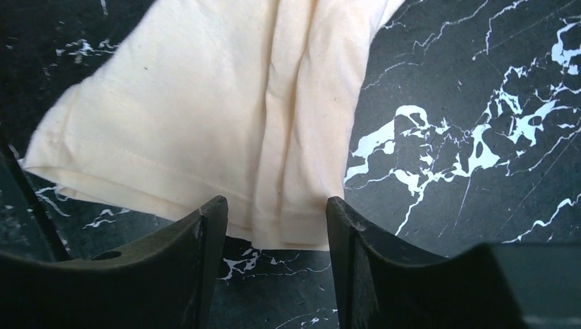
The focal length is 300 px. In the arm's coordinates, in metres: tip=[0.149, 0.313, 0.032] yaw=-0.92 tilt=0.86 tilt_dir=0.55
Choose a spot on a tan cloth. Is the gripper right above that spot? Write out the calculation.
Tan cloth: at (210, 114)
Going straight down, the gripper lands at: (275, 202)
Error right in the image ~ -0.032 m
Error up in the image ~ 0.044 m
Image right, in the arm's axes = (cos(yaw), sin(yaw)) = (cos(-0.92), sin(-0.92)) = (0.606, -0.796)
Image up, in the arm's axes = (-sin(yaw), cos(yaw)) = (0.796, 0.606)
Move = error right * image right + error up * image up = -0.032 * (0.606, -0.796) + 0.044 * (0.796, 0.606) = (0.016, 0.052) m
Target = tip + move = (0.149, 0.313) + (0.016, 0.052) = (0.165, 0.365) m
Length of the move = sqrt(0.016**2 + 0.052**2) = 0.054 m
Lined up (within 0.02 m)? 0.054 >= 0.02, so no
